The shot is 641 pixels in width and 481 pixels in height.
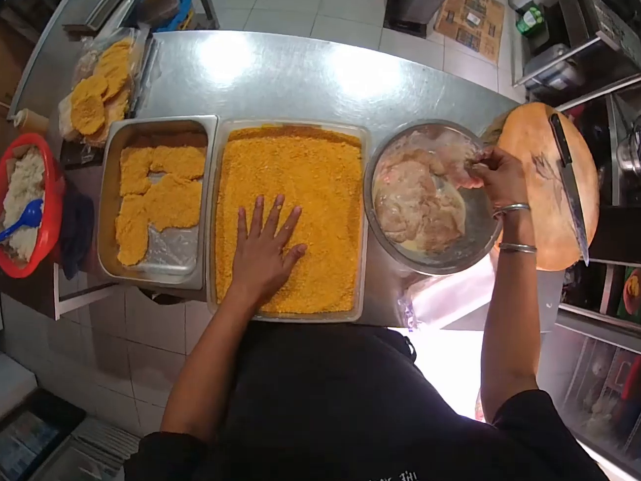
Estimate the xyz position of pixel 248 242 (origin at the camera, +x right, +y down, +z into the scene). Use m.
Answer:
(-0.132, 0.003, 0.543)

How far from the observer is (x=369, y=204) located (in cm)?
49.1

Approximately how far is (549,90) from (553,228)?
2056mm

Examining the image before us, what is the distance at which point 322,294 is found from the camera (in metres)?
0.570

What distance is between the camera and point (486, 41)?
1.682 meters

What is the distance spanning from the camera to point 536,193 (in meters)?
0.535

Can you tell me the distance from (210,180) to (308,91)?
27.4 cm

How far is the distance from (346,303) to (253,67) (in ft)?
1.759

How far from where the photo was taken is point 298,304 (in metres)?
0.567

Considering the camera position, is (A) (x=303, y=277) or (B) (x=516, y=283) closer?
(B) (x=516, y=283)

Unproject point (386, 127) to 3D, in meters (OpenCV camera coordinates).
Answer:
(0.131, -0.236, 0.586)

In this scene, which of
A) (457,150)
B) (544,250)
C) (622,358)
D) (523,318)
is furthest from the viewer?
(622,358)

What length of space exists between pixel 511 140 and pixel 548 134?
0.445 feet

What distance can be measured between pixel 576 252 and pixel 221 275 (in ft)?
2.699

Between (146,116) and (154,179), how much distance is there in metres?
0.153

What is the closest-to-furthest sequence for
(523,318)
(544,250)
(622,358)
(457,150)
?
1. (523,318)
2. (457,150)
3. (544,250)
4. (622,358)

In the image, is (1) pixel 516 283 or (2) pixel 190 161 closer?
(1) pixel 516 283

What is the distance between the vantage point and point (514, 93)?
165.0 cm

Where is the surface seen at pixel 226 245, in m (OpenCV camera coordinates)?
(-0.180, 0.008, 0.555)

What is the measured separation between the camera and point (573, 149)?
1.744 ft

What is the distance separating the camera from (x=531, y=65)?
5.106 feet

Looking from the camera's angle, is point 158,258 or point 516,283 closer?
point 516,283

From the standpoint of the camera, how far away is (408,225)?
22.75 inches
